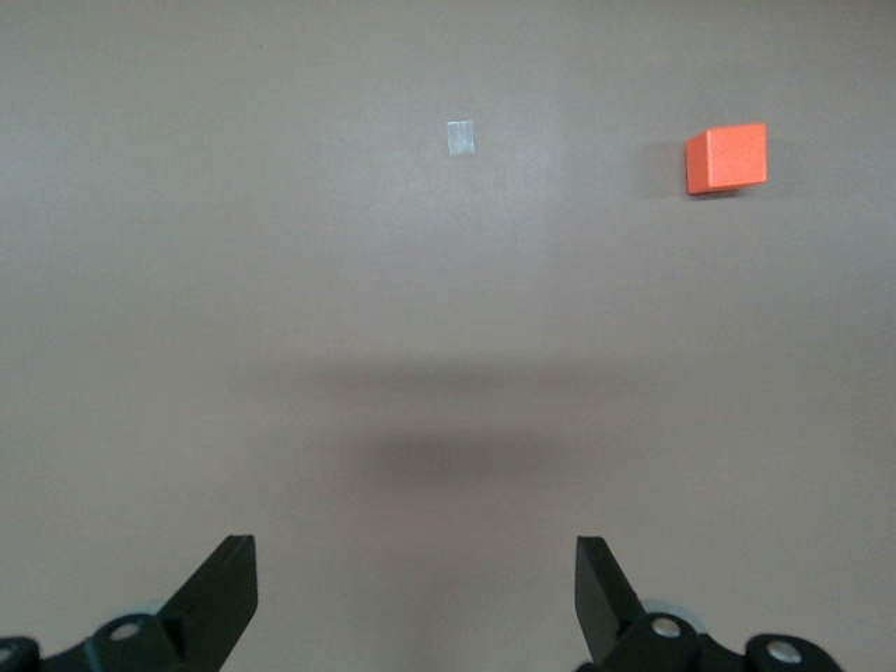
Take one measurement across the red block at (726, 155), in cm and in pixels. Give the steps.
Actual span ≈ 5.0 cm
Edge pixels: (723, 128), (730, 187)
Span in the image = sqrt((730 - 723)^2 + (187 - 128)^2) = 59 px
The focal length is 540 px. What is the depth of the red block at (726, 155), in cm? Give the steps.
Distance from the camera = focal length * actual span / span in the image = 540 * 5.0 / 59 = 45.8 cm
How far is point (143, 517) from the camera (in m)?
0.579
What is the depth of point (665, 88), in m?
0.494
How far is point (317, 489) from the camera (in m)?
0.566
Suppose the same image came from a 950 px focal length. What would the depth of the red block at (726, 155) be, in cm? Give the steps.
Distance from the camera = focal length * actual span / span in the image = 950 * 5.0 / 59 = 80.5 cm
